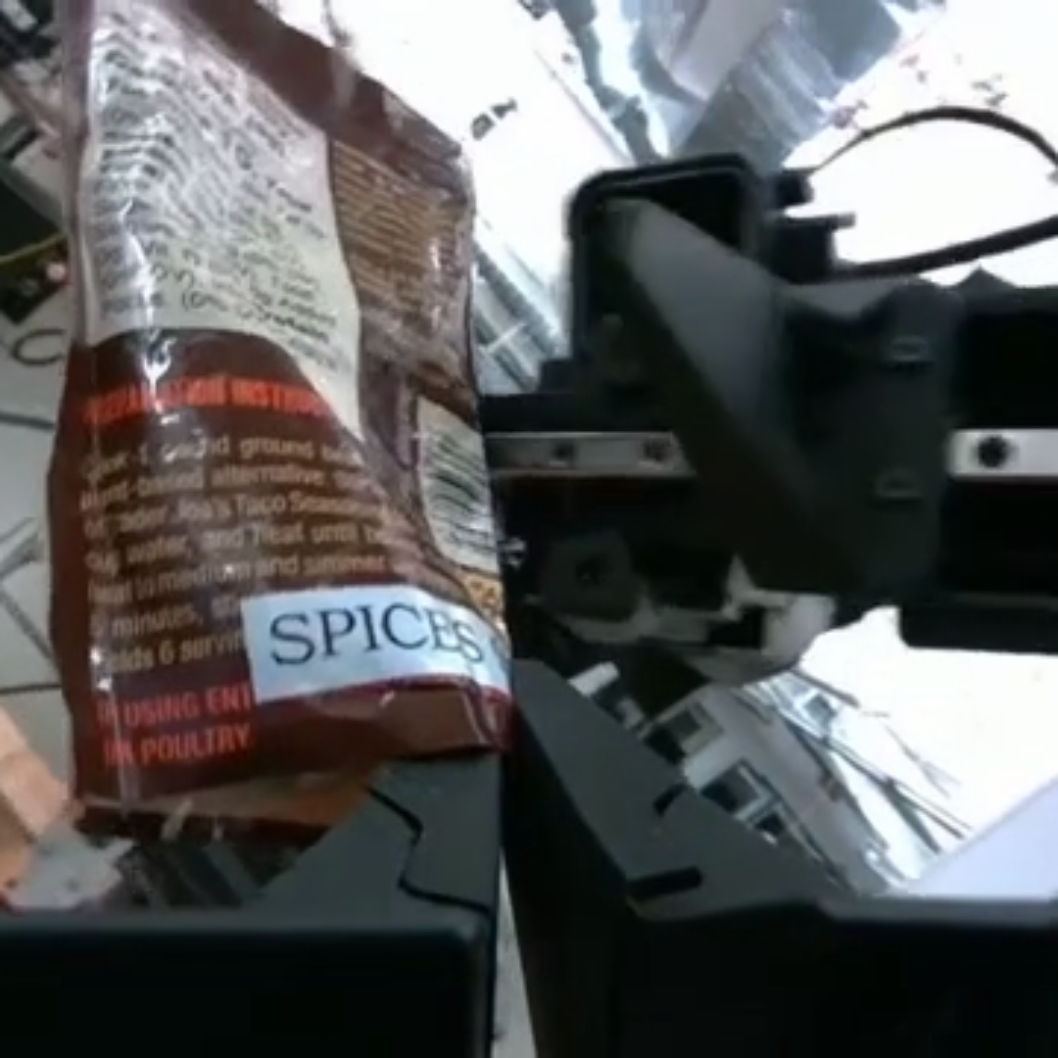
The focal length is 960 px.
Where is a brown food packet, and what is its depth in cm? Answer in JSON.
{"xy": [283, 648], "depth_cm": 8.8}
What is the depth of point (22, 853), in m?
0.66
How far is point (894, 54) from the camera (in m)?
3.25
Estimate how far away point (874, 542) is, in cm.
15.6
